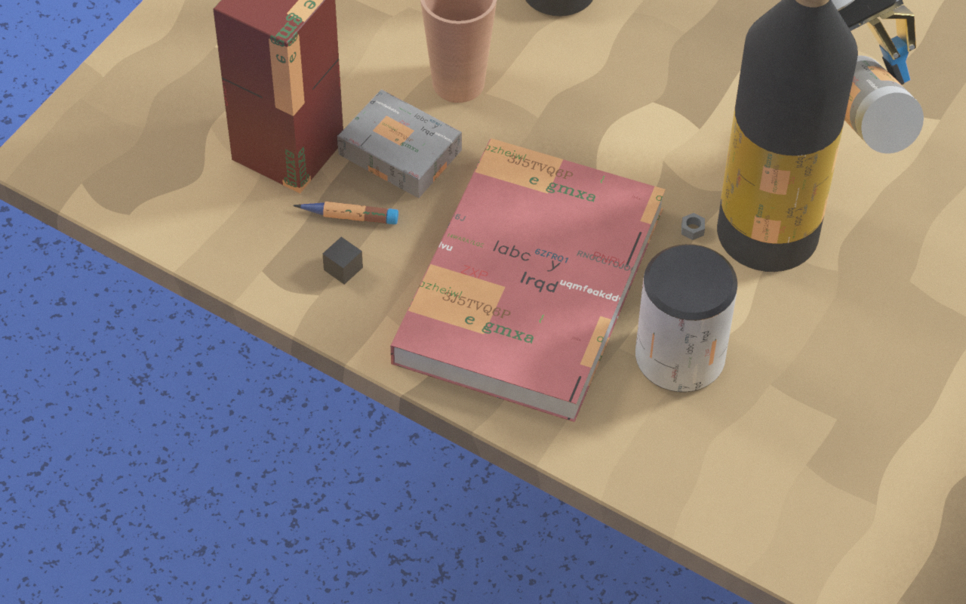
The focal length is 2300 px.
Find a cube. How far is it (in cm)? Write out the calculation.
Position in the image: (343, 260)
Edges: (329, 273), (356, 247)
Apparent span = sqrt((356 - 329)**2 + (273 - 247)**2) = 37 px
Real span ~ 3.2 cm
Depth = focal length * real span / apparent span = 2300 * 3.2 / 37 = 198.9 cm
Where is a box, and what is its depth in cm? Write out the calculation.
Position in the image: (399, 143)
Edges: (354, 118), (445, 168)
Apparent span = sqrt((445 - 354)**2 + (168 - 118)**2) = 104 px
Real span ~ 9.2 cm
Depth = focal length * real span / apparent span = 2300 * 9.2 / 104 = 203.5 cm
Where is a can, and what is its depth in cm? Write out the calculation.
Position in the image: (685, 317)
Edges: (672, 391), (696, 245)
Apparent span = sqrt((696 - 672)**2 + (391 - 245)**2) = 148 px
Real span ~ 12.6 cm
Depth = focal length * real span / apparent span = 2300 * 12.6 / 148 = 195.8 cm
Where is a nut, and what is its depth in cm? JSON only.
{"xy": [695, 221], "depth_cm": 197.0}
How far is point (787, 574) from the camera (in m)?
1.775
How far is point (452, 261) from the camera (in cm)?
191.4
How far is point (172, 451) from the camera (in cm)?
261.0
